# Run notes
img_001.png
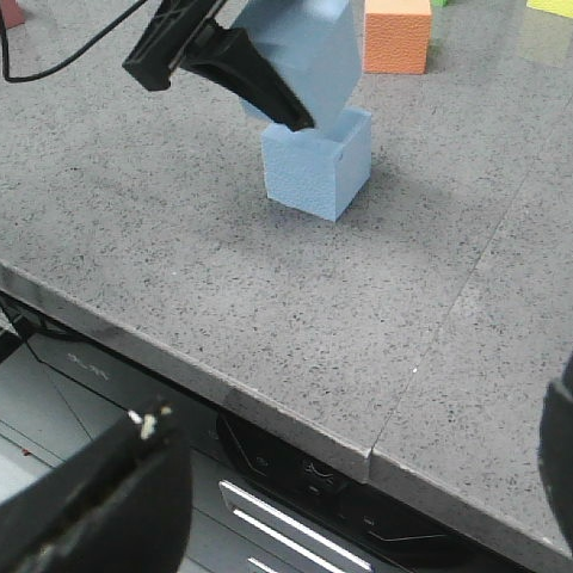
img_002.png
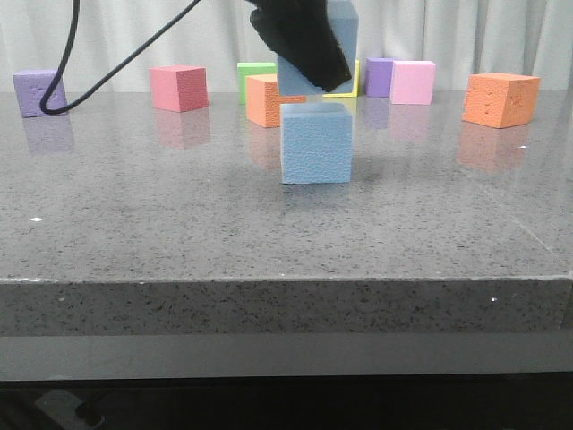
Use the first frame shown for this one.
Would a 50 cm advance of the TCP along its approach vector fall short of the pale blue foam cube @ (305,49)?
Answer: no
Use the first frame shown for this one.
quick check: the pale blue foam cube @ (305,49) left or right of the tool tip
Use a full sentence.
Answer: The pale blue foam cube @ (305,49) lies to the gripper's left.
